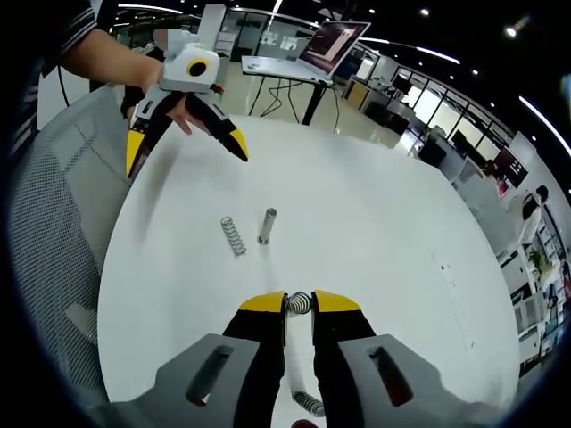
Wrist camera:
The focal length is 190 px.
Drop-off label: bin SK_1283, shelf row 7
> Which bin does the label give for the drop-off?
SK_1283
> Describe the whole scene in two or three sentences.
A gripper with yellow-tipped black fingers holds a small metal coil over a white table, where a few other small metal parts lie. Another similar gripper, with a person's arm behind it, reaches over the table from the upper left. Behind the table is an open office with a laptop on a stand, desks and bright ceiling lights.
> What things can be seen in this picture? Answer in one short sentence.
There are two grippers, some metal springs, a small metal cylinder, a white table, a mesh chair, a laptop and a person's arm.
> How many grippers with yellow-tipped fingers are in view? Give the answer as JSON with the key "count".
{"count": 2}
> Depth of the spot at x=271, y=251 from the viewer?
23.2 cm
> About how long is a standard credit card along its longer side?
About 8.6 cm
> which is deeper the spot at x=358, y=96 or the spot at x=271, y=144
the spot at x=358, y=96
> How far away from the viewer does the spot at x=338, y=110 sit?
371.0 cm
